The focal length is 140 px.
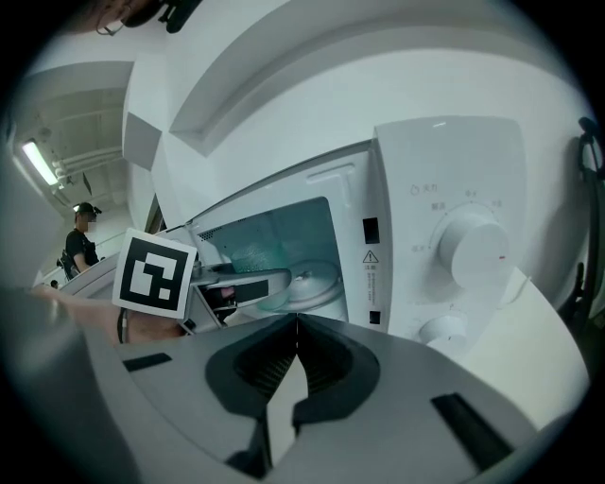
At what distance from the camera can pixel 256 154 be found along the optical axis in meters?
0.43

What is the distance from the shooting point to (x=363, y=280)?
12.9 cm

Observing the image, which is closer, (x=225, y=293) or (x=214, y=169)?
(x=225, y=293)

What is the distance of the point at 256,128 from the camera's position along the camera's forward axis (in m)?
0.39

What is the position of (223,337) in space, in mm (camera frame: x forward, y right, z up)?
(64, -42, -51)

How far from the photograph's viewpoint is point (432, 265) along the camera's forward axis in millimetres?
66

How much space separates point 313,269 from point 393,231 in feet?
1.00

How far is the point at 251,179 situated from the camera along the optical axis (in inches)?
18.90

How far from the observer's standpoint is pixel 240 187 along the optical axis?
519 mm

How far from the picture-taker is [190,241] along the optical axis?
0.813 feet

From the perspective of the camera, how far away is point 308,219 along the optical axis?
411 millimetres

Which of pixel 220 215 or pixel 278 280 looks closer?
pixel 278 280

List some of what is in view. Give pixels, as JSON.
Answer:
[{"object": "glass turntable", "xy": [312, 284]}]

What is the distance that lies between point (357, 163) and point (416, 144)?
0.05 metres

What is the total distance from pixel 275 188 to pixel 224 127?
0.59m

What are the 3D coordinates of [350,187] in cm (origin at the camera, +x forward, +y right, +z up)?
(10.2, 3.7, 4.2)

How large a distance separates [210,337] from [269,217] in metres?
0.42

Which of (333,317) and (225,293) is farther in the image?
(333,317)
